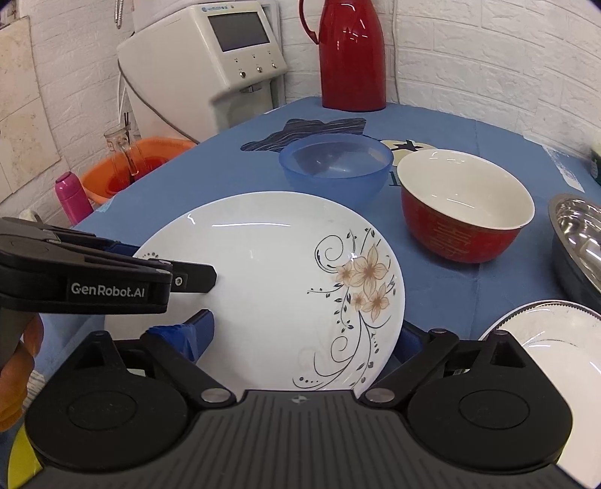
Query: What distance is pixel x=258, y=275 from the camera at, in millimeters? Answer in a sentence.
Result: The depth of pixel x=258, y=275 is 170 mm.
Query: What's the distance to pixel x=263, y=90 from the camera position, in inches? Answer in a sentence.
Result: Pixel x=263, y=90 appears at a camera distance of 25.7 in.
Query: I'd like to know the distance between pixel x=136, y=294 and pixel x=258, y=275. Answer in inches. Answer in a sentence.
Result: A straight line from pixel x=136, y=294 to pixel x=258, y=275 would be 3.1 in long.
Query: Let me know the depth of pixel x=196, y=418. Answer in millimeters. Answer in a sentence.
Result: Looking through the camera, pixel x=196, y=418 is about 48 mm away.
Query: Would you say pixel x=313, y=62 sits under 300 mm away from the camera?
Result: no
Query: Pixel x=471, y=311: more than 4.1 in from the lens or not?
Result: yes
